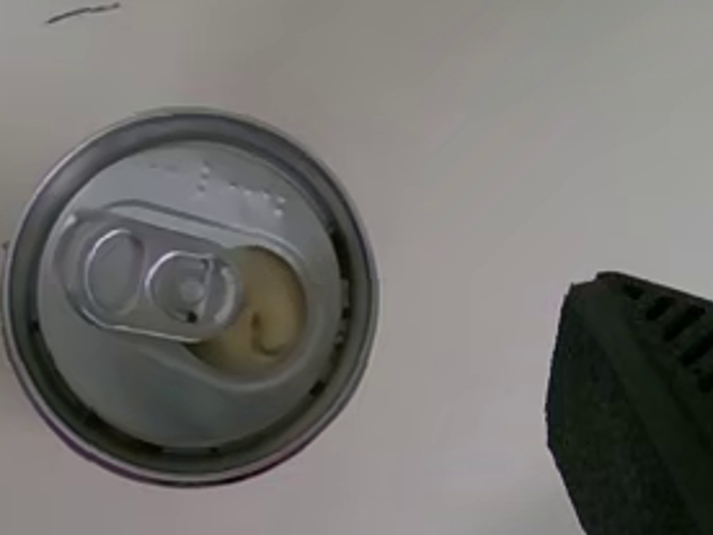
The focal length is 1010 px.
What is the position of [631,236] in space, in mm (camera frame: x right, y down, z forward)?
(86, -10, 329)

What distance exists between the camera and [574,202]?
32.6cm

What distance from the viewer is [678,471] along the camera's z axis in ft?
0.292

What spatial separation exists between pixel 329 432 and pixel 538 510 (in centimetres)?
6.7

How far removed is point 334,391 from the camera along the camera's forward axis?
0.294m

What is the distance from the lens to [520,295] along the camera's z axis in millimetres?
318

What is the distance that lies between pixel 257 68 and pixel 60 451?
0.129m

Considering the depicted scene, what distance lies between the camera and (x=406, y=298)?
31.0 centimetres

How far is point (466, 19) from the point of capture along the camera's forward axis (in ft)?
1.077

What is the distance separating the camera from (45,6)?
29.9cm

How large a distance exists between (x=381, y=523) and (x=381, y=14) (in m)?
0.157

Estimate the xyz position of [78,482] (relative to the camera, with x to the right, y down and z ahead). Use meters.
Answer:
(-0.078, 0.060, 0.281)

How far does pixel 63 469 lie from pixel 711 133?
0.231 metres

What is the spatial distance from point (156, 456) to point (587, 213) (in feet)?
0.504

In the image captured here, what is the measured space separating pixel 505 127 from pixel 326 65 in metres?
0.060

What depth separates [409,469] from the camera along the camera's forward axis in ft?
0.991

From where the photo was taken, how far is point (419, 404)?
30.5cm

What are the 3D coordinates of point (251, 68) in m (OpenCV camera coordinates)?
(-0.033, -0.062, 0.310)
